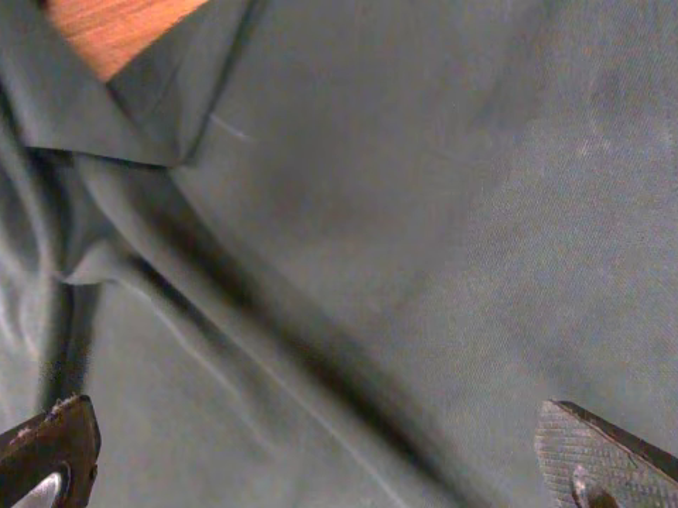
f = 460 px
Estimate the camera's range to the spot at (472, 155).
17.1cm
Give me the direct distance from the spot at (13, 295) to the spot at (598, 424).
32.5cm
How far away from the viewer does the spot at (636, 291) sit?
15.3cm
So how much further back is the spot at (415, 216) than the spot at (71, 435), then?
9.9cm
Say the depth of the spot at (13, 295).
28.4cm
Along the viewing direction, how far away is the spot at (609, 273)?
15.6cm
